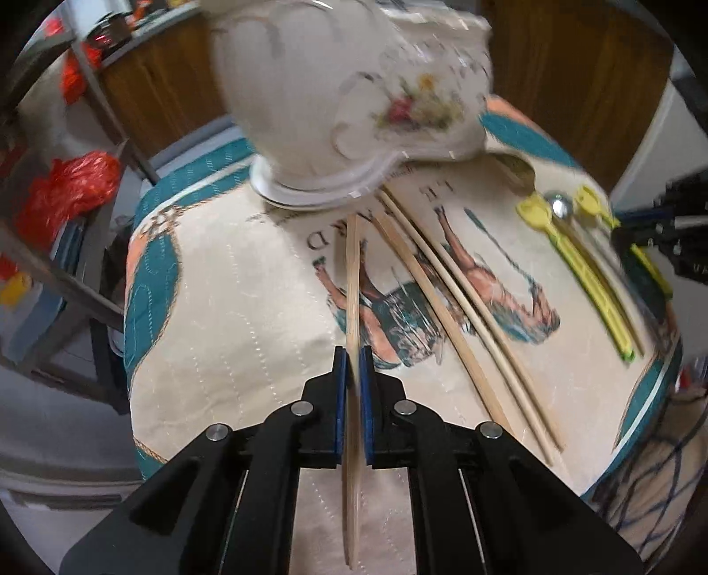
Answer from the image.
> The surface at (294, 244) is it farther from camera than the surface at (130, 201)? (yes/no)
No
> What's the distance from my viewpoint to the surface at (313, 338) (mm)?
138 millimeters
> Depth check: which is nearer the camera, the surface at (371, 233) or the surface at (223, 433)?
The surface at (223, 433)
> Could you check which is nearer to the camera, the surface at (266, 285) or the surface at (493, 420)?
The surface at (493, 420)
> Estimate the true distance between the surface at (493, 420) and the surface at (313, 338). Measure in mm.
102 millimeters
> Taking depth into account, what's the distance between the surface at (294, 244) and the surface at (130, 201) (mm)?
1443 millimeters
